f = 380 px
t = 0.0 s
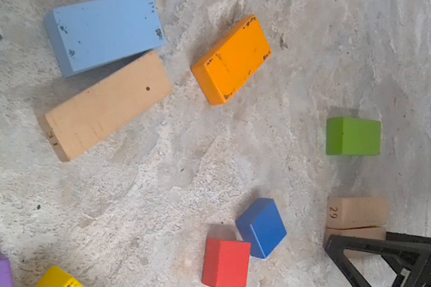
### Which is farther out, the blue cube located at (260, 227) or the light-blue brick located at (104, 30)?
the blue cube

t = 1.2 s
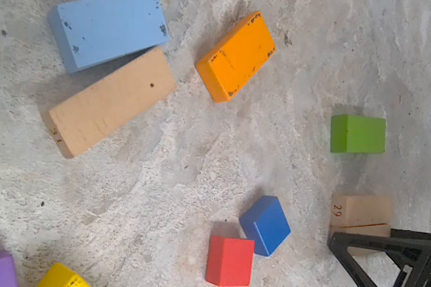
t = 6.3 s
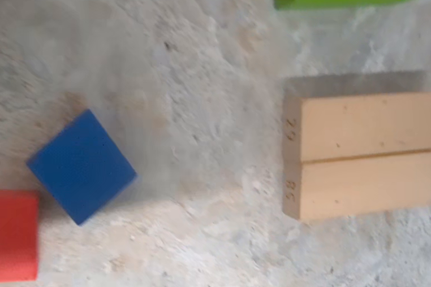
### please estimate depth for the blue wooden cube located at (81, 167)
about 13.9 centimeters

